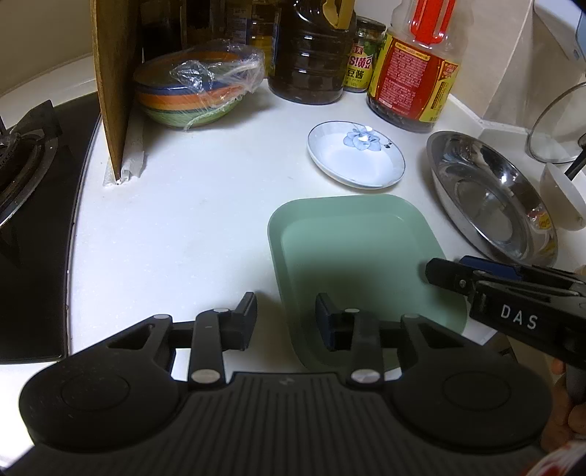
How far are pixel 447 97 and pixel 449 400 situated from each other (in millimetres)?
394

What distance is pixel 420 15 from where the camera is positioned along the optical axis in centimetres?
21.6

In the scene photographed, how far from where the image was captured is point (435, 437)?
3.6 centimetres

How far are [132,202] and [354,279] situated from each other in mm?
197

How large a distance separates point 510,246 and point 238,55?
0.382 meters

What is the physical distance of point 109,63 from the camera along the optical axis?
160mm

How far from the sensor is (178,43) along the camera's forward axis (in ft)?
1.018

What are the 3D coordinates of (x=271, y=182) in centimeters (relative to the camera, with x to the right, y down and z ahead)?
(-1.4, -4.6, 24.5)

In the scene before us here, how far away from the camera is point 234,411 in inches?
1.90

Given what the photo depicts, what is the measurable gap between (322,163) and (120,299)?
210 mm

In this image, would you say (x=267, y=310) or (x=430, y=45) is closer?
(x=267, y=310)

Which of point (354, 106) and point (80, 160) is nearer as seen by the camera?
point (80, 160)

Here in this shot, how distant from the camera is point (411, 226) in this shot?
9.02 inches

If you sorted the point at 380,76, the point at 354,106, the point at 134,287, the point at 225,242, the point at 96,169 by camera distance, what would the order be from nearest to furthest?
the point at 134,287, the point at 225,242, the point at 96,169, the point at 380,76, the point at 354,106

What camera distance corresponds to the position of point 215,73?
220 millimetres

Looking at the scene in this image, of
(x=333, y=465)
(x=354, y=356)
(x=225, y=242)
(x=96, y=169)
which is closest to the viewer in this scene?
(x=333, y=465)

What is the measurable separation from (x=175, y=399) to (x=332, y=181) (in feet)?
0.769

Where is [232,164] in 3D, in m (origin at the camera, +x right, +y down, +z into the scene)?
(-0.051, -0.067, 0.255)

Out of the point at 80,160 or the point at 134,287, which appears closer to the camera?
the point at 134,287

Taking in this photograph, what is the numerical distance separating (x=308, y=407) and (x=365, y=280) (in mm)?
155

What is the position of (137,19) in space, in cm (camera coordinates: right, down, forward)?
(-21.0, -30.2, 25.4)

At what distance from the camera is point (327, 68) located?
309 mm

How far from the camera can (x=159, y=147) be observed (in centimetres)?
26.1
